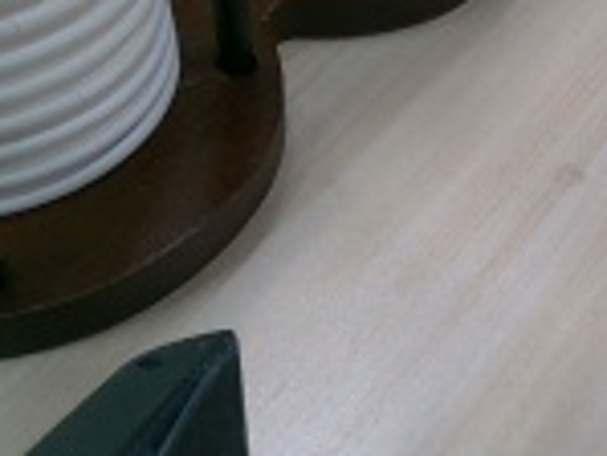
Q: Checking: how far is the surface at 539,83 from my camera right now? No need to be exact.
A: Estimated at 199 mm.
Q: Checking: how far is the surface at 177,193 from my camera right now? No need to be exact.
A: Estimated at 164 mm.
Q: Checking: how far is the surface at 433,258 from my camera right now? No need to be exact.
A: Estimated at 166 mm.
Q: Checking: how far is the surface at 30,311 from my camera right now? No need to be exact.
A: Estimated at 149 mm.
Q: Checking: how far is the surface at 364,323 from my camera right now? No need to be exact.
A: Estimated at 157 mm.
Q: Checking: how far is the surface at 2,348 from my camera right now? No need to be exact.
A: Estimated at 152 mm.
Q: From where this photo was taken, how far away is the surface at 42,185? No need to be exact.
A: Looks like 159 mm.
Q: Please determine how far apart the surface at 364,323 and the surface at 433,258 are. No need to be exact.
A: Just about 20 mm.
